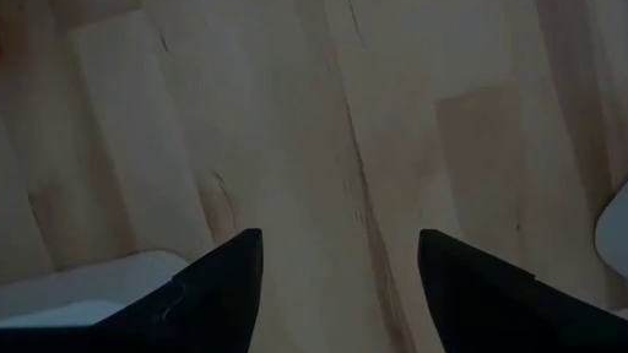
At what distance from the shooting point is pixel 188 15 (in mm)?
207

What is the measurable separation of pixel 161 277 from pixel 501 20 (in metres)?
0.231

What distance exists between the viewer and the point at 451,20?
0.702 ft

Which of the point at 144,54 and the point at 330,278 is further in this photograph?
the point at 330,278

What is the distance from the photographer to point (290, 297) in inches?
9.09

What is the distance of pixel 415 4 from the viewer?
0.695 ft

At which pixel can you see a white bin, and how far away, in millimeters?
(45, 291), 222 millimeters

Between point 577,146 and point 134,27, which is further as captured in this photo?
point 577,146

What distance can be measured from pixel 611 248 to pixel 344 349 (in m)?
0.161

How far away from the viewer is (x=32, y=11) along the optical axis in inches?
7.98

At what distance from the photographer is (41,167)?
0.702 ft

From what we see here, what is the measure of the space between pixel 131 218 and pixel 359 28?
0.534 ft

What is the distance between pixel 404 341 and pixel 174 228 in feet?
0.492

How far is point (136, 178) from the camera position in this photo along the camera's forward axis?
0.217m

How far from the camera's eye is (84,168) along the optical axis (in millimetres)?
215

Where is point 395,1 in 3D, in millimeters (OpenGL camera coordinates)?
(43, 93, -211)

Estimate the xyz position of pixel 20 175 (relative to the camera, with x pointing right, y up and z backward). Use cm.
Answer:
(-16.2, 0.0, -21.4)
